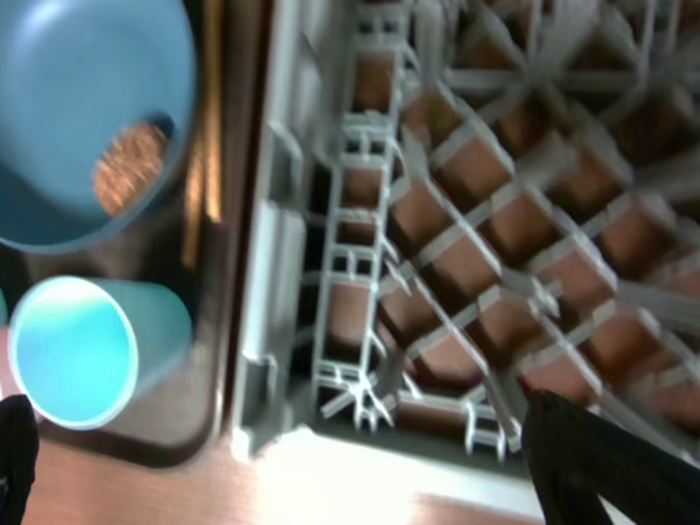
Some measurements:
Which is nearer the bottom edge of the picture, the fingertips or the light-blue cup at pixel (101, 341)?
The fingertips.
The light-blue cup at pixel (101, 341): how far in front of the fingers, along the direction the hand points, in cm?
18.0cm.
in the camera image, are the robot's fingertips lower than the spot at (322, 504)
No.
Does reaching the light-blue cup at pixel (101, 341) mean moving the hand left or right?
Left.
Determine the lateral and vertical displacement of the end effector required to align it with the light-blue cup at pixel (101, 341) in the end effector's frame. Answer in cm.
Left: 11.7cm and down: 10.1cm.
